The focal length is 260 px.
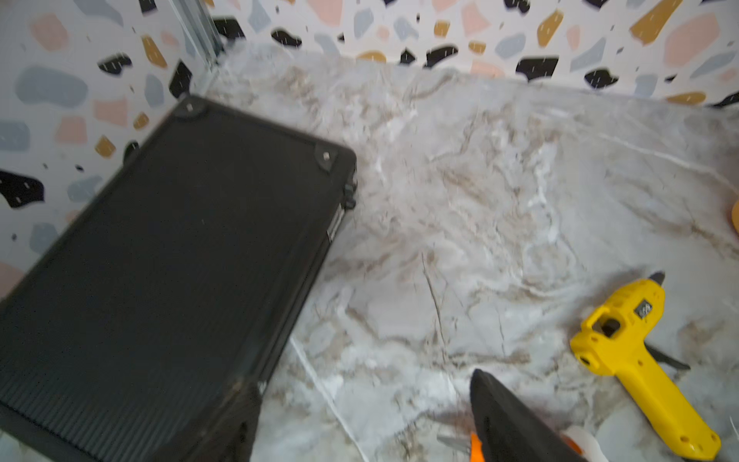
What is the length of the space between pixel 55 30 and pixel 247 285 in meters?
0.324

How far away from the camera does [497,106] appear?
38.7 cm

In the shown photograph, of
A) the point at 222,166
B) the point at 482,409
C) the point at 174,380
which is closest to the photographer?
the point at 482,409

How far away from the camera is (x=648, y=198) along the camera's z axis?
32.8cm

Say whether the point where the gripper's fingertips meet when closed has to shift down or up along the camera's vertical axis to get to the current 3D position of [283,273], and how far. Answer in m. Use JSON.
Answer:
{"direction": "up", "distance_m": 0.024}

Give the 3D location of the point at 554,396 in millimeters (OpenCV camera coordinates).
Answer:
(175, 135, 239)

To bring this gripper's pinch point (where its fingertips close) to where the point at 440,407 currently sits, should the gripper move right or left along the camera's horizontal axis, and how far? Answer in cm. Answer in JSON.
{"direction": "right", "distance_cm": 6.8}

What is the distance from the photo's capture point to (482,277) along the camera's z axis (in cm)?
28.2

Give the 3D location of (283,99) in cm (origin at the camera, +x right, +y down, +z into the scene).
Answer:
(-12.0, -19.4, 38.1)

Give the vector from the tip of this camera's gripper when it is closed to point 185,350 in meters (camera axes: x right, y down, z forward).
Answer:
(-0.133, 0.026, 0.096)

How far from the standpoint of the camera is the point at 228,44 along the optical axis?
17.29 inches

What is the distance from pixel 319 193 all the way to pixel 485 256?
19.3 cm

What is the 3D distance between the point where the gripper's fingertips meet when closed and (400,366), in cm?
16.6

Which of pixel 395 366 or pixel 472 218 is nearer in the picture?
pixel 395 366

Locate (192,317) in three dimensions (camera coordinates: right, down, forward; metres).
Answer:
(-0.134, 0.056, 0.201)

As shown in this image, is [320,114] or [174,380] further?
[320,114]

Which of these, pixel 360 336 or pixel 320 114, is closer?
pixel 360 336

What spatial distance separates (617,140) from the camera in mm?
367

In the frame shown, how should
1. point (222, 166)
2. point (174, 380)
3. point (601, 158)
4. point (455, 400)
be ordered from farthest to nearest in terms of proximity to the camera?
1. point (601, 158)
2. point (222, 166)
3. point (455, 400)
4. point (174, 380)

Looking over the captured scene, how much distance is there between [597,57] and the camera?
36.6cm

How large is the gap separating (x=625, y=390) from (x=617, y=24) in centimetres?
40.9

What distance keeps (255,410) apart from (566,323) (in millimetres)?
302

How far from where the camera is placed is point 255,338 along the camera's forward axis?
0.196m

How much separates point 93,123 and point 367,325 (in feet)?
1.269

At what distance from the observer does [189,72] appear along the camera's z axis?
0.422 meters

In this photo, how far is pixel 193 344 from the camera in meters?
0.193

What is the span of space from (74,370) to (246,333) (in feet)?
0.395
